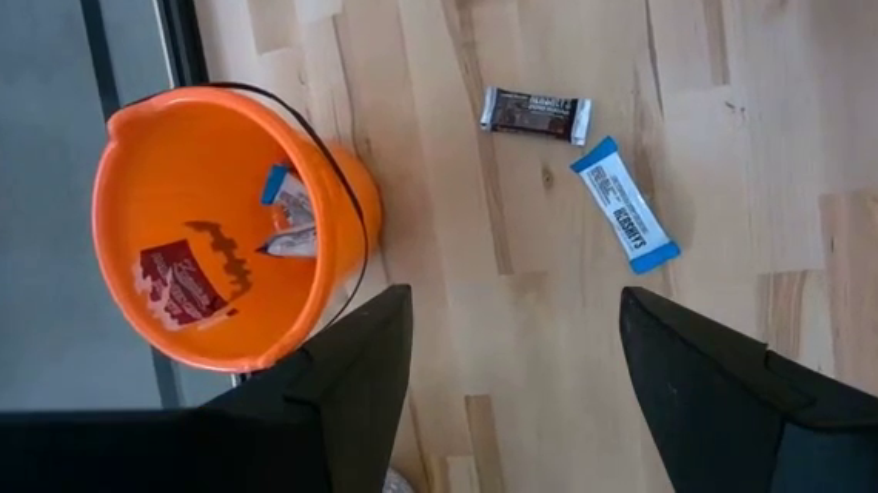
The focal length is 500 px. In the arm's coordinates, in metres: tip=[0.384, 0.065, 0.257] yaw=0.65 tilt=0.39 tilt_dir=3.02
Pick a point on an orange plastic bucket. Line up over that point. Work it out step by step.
Orange plastic bucket: at (224, 302)
Where the gripper would land: (593, 219)
Gap right in the picture ≈ -0.249 m
Gap up in the picture ≈ -0.056 m
Picture right, in the arm's axes = (cos(yaw), sin(yaw)) = (cos(0.65), sin(0.65)) = (0.796, 0.605)
Picture up, in the arm's axes = (-sin(yaw), cos(yaw)) = (-0.605, 0.796)
Move = gap right · picture right + gap up · picture up = -0.249 · (0.796, 0.605) + (-0.056) · (-0.605, 0.796) = (-0.164, -0.195) m
New position = tip + move = (0.384, 0.065) + (-0.164, -0.195) = (0.220, -0.130) m
Distance to move = √((-0.164)² + (-0.195)²) = 0.255 m
Lined up before moving (within 0.02 m)? 0.255 ≥ 0.02, so no
